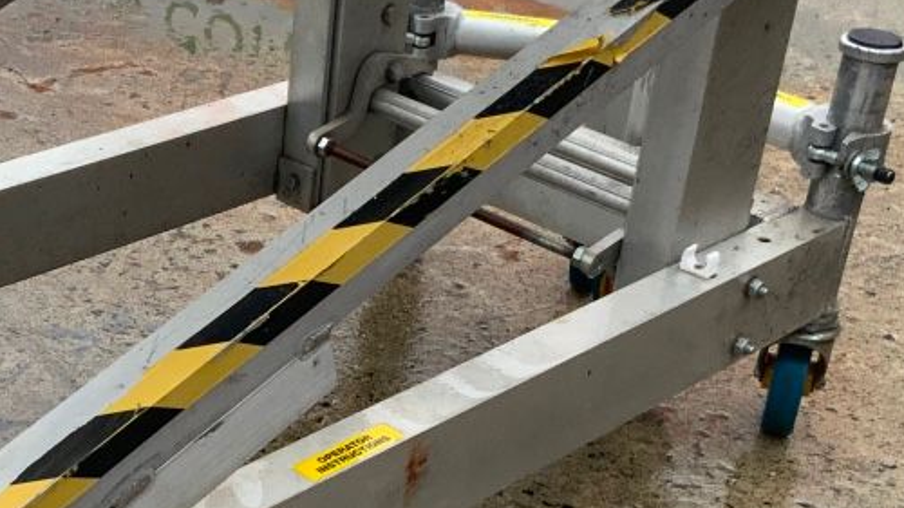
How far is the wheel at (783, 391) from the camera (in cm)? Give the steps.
Opposite edges: (796, 344), (772, 439)
Physical size ~ 10.5 cm
Apparent size = sqrt((796 - 772)**2 + (439 - 344)**2) = 98 px
Focal length ~ 1820 px
Distance = focal length * physical size / apparent size = 1820 * 10.5 / 98 = 195.0 cm
